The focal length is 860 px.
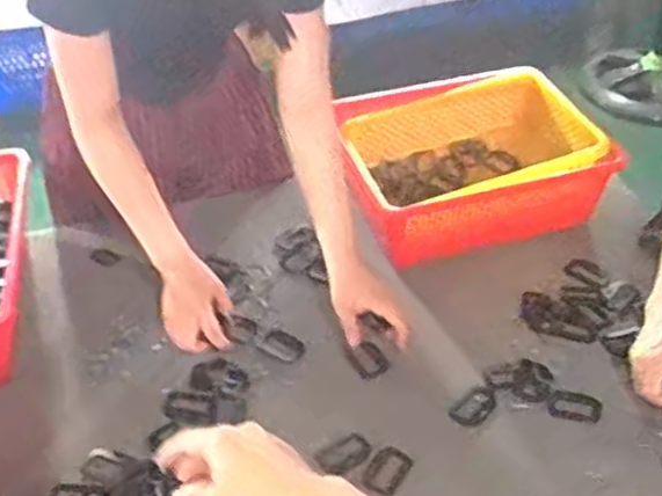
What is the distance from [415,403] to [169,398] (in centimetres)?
29.9

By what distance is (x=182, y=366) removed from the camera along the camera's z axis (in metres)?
1.065

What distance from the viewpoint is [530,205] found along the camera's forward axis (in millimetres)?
1165

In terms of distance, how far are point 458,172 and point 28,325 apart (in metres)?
0.682

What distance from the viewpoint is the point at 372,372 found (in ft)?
3.505

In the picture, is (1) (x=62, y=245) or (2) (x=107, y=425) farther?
(1) (x=62, y=245)

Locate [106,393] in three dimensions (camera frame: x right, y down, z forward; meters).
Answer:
(-0.275, 0.178, 1.060)

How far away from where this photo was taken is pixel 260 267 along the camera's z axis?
125.8 centimetres

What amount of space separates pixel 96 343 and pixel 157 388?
0.118m

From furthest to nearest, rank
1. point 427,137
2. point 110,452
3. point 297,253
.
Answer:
point 427,137 → point 297,253 → point 110,452

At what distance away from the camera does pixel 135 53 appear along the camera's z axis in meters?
1.155

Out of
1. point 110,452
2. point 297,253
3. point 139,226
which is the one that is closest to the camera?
point 110,452

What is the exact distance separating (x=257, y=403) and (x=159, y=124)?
1.403ft

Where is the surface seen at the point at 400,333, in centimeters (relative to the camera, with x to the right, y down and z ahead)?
(8.8, 10.8, 108.1)

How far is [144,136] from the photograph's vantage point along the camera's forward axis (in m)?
1.232

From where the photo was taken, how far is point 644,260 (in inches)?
46.67

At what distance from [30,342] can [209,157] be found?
354 mm

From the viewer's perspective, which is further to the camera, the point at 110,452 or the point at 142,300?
the point at 142,300

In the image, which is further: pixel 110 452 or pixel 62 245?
pixel 62 245

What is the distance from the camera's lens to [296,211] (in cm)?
123.8

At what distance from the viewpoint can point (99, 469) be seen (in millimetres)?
971

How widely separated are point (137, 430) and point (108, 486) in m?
0.099

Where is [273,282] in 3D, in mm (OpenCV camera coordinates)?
(-81, 48, 1209)
